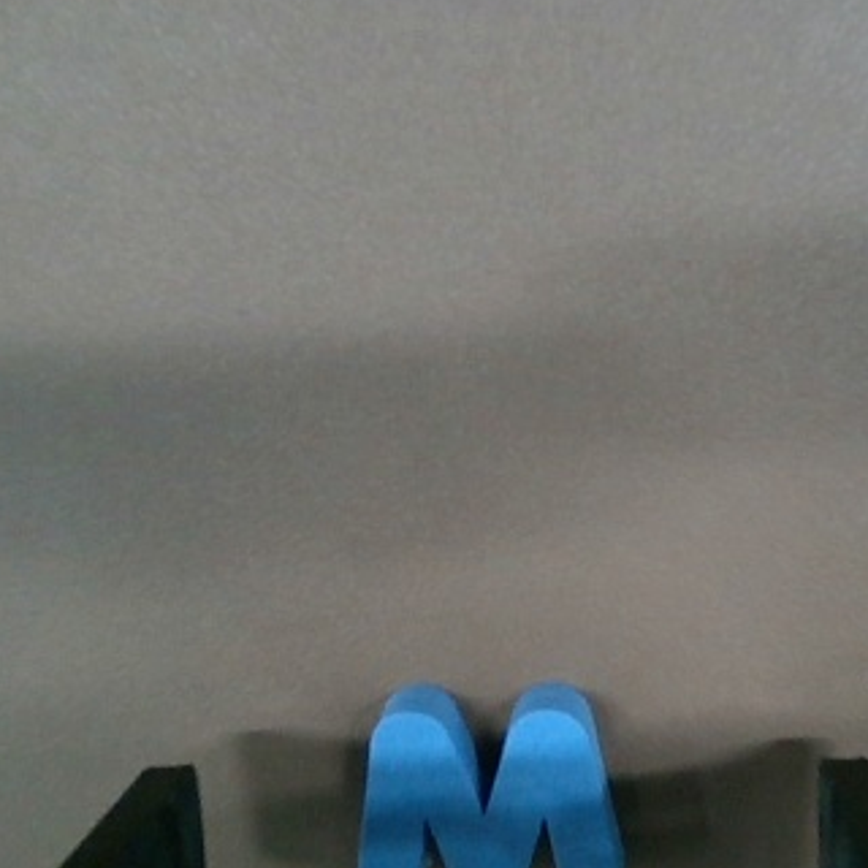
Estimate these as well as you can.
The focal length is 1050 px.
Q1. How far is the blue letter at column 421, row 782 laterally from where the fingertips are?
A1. Roughly 0.011 m left.

